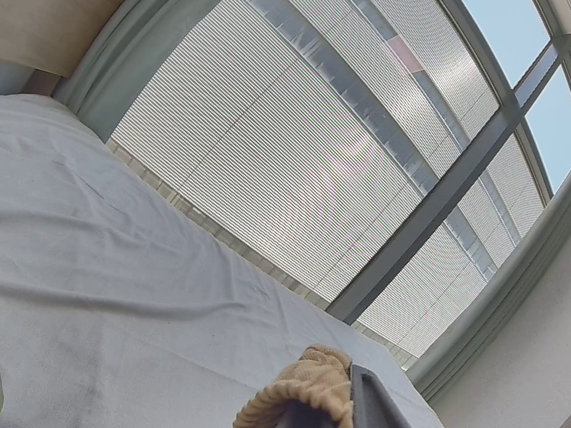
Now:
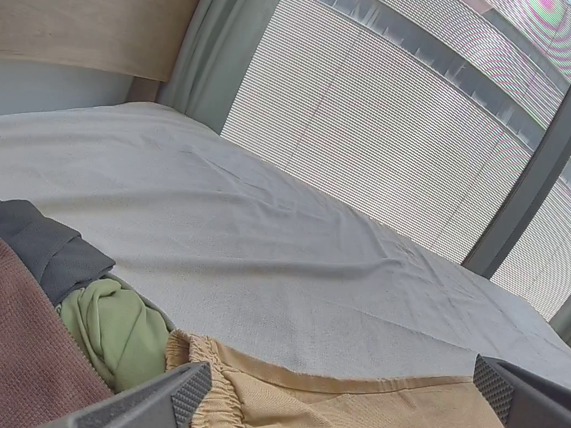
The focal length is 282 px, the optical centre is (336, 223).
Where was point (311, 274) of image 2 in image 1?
[136, 311]
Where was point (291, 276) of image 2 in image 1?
[114, 312]
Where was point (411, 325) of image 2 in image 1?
[227, 371]
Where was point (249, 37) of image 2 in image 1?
[156, 53]
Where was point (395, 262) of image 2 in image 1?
[239, 305]
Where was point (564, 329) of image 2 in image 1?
[423, 377]
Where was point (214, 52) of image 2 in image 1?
[119, 60]
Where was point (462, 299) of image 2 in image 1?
[305, 346]
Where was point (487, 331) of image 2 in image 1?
hidden
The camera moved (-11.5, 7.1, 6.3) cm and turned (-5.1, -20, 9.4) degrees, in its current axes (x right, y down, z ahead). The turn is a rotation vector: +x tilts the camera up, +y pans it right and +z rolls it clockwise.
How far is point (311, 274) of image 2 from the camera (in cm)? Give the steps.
Match in image 1: (136, 311)
Lens distortion: too large to triangulate
Estimated depth ≈ 45.3 cm
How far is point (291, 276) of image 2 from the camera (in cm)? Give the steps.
Match in image 1: (114, 312)
Lens distortion: too large to triangulate
Estimated depth ≈ 41.3 cm
